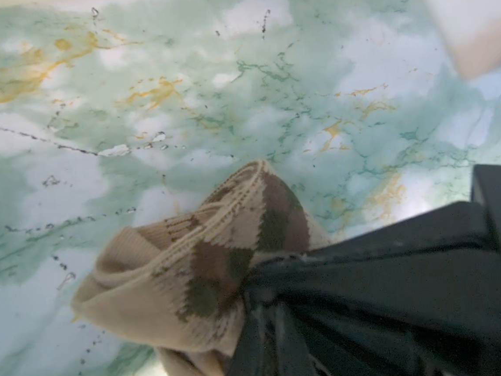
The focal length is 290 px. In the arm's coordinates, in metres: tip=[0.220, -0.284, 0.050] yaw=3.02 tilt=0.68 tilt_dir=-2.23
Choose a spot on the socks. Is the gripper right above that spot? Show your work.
Socks: at (193, 269)
Spot straight below the gripper: (228, 279)
Gap right in the image ≈ -0.022 m
Gap up in the image ≈ 0.015 m
Image right, in the arm's axes = (cos(yaw), sin(yaw)) = (cos(3.02), sin(3.02)) = (-0.993, 0.121)
Image up, in the arm's axes = (-sin(yaw), cos(yaw)) = (-0.121, -0.993)
Move = gap right * image right + gap up * image up = -0.022 * (-0.993, 0.121) + 0.015 * (-0.121, -0.993) = (0.020, -0.018) m
Target = tip + move = (0.220, -0.284) + (0.020, -0.018) = (0.240, -0.302) m
Length of the move = sqrt(0.020^2 + (-0.018)^2) = 0.027 m
Lined up (within 0.02 m)? 0.027 >= 0.02, so no
